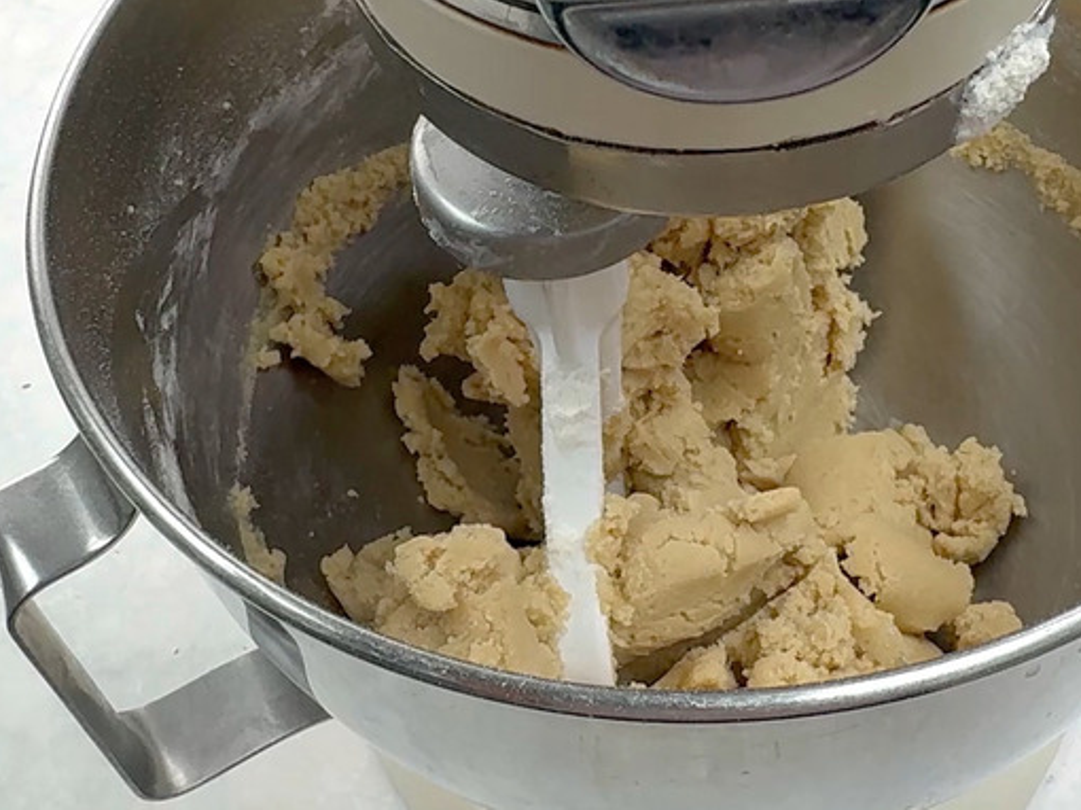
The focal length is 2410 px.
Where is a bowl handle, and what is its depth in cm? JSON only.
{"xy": [160, 726], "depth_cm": 41.8}
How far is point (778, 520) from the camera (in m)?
0.48
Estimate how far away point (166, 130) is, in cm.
44.4
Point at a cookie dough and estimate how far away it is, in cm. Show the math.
Position in the image: (689, 471)
Edges: (295, 350), (1020, 516)
Apparent size = √((1020 - 295)² + (516 - 350)²) = 744 px
Physical size ≈ 15.2 cm
Depth = focal length · physical size / apparent size = 2410 · 15.2 / 744 = 49.2 cm
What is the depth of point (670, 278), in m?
0.48
